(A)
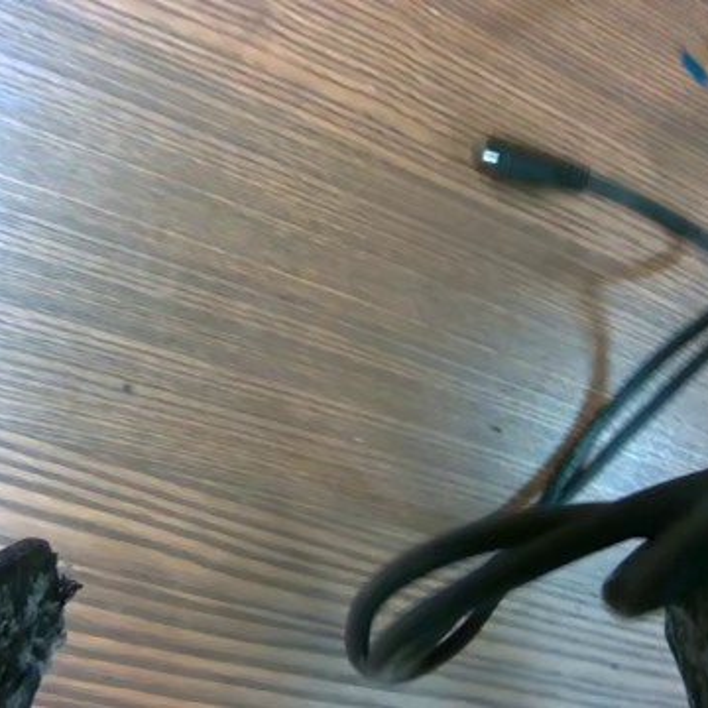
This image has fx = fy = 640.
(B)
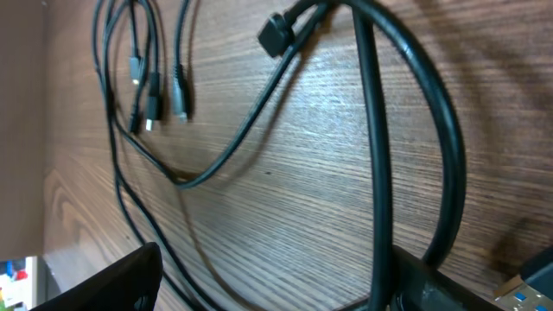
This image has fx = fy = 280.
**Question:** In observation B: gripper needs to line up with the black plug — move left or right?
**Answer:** Left

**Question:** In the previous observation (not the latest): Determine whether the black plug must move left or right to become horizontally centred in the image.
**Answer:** Left

